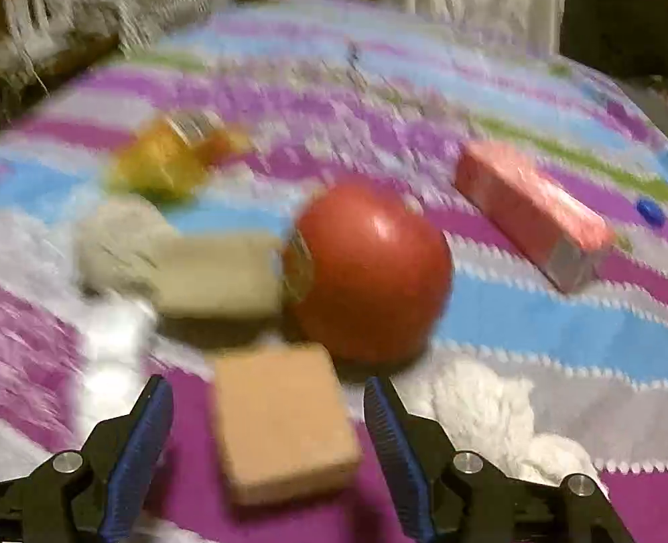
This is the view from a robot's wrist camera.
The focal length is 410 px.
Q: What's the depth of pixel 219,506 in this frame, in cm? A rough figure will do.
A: 12 cm.
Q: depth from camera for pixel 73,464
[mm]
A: 63 mm.
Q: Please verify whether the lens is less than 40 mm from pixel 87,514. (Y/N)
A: N.
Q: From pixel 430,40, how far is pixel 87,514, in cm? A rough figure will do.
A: 81 cm.
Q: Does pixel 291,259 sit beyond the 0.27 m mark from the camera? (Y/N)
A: N.
